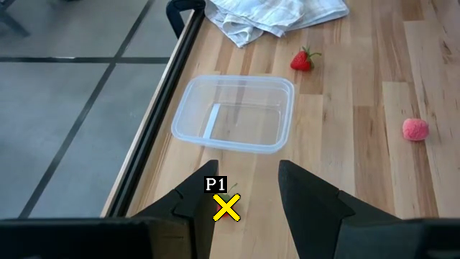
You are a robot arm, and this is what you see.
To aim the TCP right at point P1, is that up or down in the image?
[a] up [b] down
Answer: [b] down
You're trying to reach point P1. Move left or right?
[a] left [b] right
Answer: [a] left
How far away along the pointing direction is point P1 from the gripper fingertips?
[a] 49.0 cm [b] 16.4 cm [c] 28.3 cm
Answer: [b] 16.4 cm
